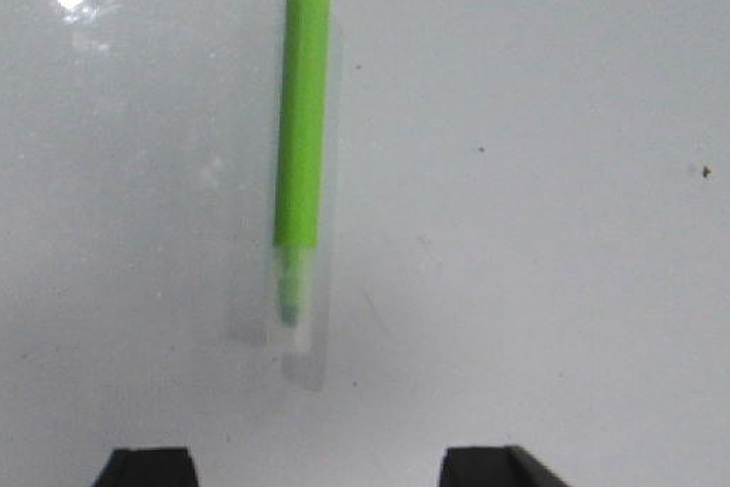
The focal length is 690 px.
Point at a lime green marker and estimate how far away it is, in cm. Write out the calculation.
Location: (298, 192)
Opposite edges: (278, 157), (320, 159)
Size in pixels = √((320 − 278)² + (159 − 157)²) = 42 px
Physical size ≈ 1.5 cm
Depth = focal length × physical size ÷ size in pixels = 690 × 1.5 ÷ 42 = 24.6 cm
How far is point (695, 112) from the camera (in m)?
0.255
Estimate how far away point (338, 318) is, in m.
0.248
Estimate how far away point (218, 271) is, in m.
0.249
